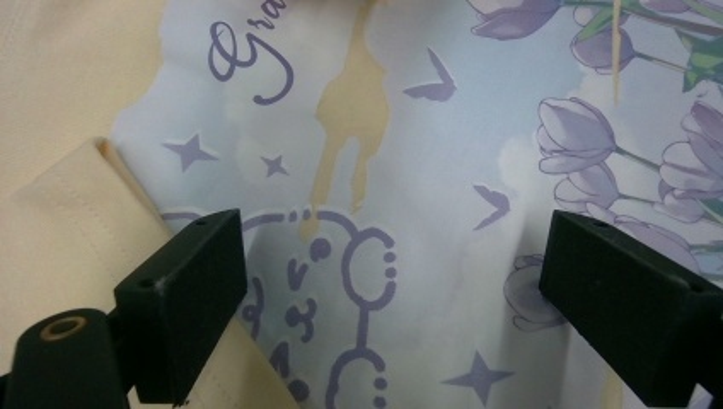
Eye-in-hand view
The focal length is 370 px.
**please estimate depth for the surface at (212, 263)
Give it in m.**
0.076

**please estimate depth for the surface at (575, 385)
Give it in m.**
0.095

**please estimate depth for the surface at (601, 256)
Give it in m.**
0.071

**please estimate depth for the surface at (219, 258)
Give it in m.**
0.078

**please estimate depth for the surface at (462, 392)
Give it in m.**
0.094

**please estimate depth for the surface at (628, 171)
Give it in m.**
0.107

